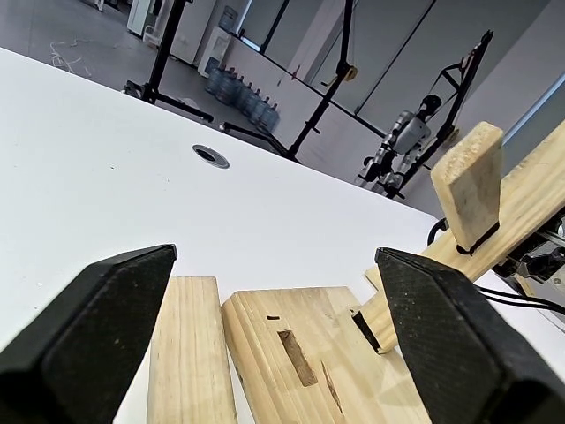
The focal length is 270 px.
Can you tell how far the spot at (222, 366) is from the camera? Reply in plain English.
Answer: Somewhere near 13.8 centimetres.
What is the true 3D distance from the spot at (151, 250) to the spot at (114, 96)? Reply in plain English.
Answer: It comes to 40.5 centimetres.
How far away does the spot at (210, 384) sit from the point where this was shot? Reply in plain English.
Answer: The spot at (210, 384) sits about 12.9 centimetres away.
Checking: how far is the spot at (297, 368) from the spot at (222, 366)? Reply in plain English.
Answer: Roughly 4.6 centimetres.
How far off is the spot at (439, 245) from whoever took this picture? Reply in plain English.
Answer: Roughly 20.5 centimetres.
Depth estimate for the spot at (114, 96), please. Reply in plain English.
Answer: 37.9 centimetres or so.
Is the camera more than 29 centimetres away from the spot at (297, 368)? (Y/N)
Answer: N.
Give me the direct distance from the spot at (431, 311) to the spot at (439, 245). Reply in plain English.
Answer: 16.1 centimetres
